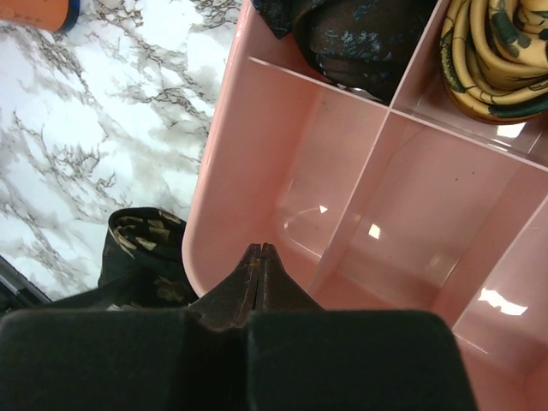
Estimate the distance from the camera to the point at (142, 105). Measure in meters. Number only. 0.277
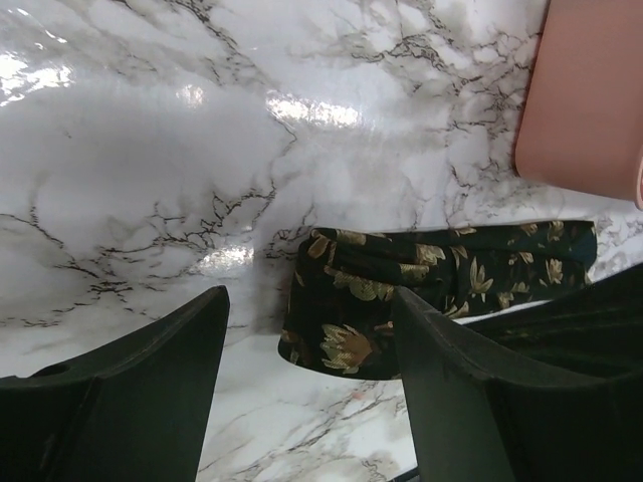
Estimate the distance from the camera to the point at (101, 62). Measure in meters. Number only. 0.138
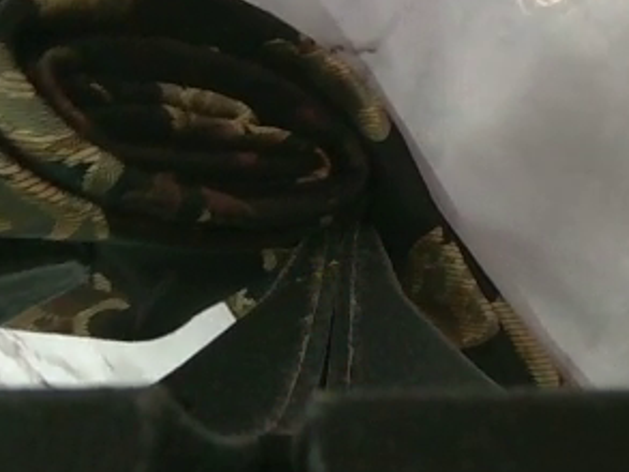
Estimate the distance from the camera to the point at (544, 37). Measure in meters. Number only. 0.126
